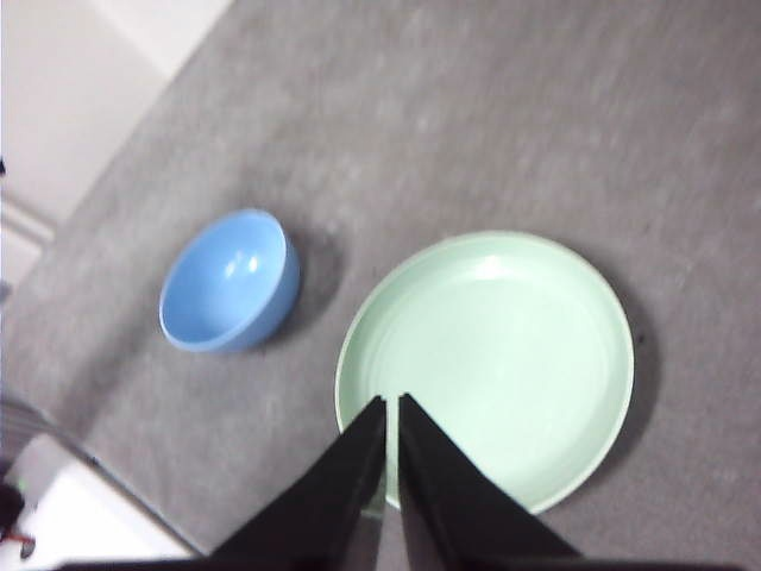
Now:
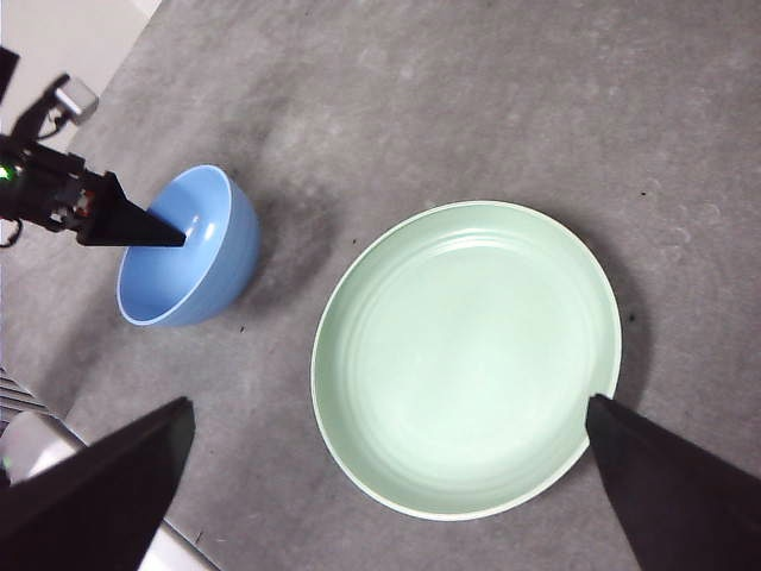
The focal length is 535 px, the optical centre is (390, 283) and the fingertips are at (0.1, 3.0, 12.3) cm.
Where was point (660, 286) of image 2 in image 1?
[666, 310]
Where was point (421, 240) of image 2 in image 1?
[440, 269]
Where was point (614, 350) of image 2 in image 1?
[626, 368]
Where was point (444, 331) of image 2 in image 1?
[462, 352]
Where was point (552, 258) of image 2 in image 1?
[565, 285]
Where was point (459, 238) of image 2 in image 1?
[476, 267]
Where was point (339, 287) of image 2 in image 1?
[361, 312]
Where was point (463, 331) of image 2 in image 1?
[480, 352]
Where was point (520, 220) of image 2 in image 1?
[534, 251]
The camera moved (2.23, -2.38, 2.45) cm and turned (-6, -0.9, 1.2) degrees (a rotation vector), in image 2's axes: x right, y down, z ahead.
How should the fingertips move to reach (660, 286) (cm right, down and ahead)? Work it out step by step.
In image 1: (666, 310)
Lens distortion: small
Corrected for the turn = (666, 310) rotated by (6, 0.9, -1.2) degrees = (677, 248)
Shift in y = 248 - 286 = -38 px
Pixels from centre = 248 - 283 = -35 px
Depth = (focal length × move down - pixels from centre × move ahead) / shift = (535 × (-2.38) - (-35) × 2.45) / (-38) = (-1273.3 - (-85.75)) / (-38) = -1187.55 / (-38) = 31.3 cm
Right of the camera = (x - centre x) × depth / focal length = (660 - 390) × 31.3 / 535 = 15.8 cm
Down from the camera = (y - centre y) × depth / focal length = (286 - 283) × 31.3 / 535 = 0.2 cm
From the fingertips = (right, down, depth) - fingertips = (15.8, 0.2, 31.3) - (0.1, 3.0, 12.3) = (15.7, -2.8, 19.0) cm
Between the fingers? no
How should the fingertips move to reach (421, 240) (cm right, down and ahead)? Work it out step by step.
In image 1: (440, 269)
Lens distortion: small
Corrected for the turn = (440, 269) rotated by (6, 0.9, -1.2) degrees = (448, 211)
Shift in y = 211 - 240 = -29 px
Pixels from centre = 211 - 283 = -72 px
Depth = (focal length × move down - pixels from centre × move ahead) / shift = (535 × (-2.38) - (-72) × 2.45) / (-29) = (-1273.3 - (-176.4)) / (-29) = -1096.9 / (-29) = 37.8 cm
Right of the camera = (x - centre x) × depth / focal length = (421 - 390) × 37.8 / 535 = 2.2 cm
Down from the camera = (y - centre y) × depth / focal length = (240 - 283) × 37.8 / 535 = -3.0 cm
From the fingertips = (right, down, depth) - fingertips = (2.2, -3.0, 37.8) - (0.1, 3.0, 12.3) = (2.1, -6.0, 25.5) cm
Between the fingers? no
